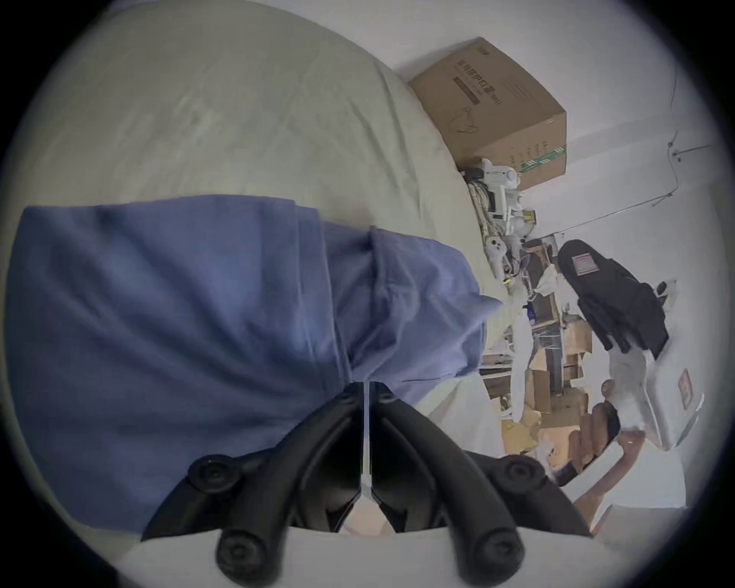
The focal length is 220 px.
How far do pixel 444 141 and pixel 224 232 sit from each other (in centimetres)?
89.0

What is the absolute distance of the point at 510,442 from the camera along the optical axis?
0.873 metres

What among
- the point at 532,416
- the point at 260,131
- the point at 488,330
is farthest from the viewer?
the point at 532,416

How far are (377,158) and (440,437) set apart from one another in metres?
0.306

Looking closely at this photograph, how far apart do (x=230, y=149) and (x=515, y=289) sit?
0.807 m

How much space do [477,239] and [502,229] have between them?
267mm

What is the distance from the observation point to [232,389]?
9.6 centimetres

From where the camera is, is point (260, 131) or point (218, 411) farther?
point (260, 131)

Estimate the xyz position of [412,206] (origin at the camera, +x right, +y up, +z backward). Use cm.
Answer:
(6.3, 12.5, -28.5)

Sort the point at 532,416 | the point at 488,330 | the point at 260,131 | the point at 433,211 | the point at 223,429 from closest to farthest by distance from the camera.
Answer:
the point at 223,429 → the point at 260,131 → the point at 433,211 → the point at 488,330 → the point at 532,416

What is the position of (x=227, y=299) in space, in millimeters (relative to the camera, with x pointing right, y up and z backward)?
(-75, -2, -102)

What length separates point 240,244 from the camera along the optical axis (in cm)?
11.1

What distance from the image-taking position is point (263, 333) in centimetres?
11.3

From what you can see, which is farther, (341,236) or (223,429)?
(341,236)

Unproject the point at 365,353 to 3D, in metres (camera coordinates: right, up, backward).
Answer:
(-0.002, -0.041, -0.148)

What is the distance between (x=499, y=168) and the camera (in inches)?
22.38

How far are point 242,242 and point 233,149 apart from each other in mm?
88

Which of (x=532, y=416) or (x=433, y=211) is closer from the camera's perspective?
(x=433, y=211)

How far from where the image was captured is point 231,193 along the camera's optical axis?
0.118 meters

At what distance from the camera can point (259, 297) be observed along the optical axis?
4.51 inches

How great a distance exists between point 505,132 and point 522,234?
2351 millimetres

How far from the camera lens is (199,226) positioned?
0.096 meters

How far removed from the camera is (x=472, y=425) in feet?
0.825
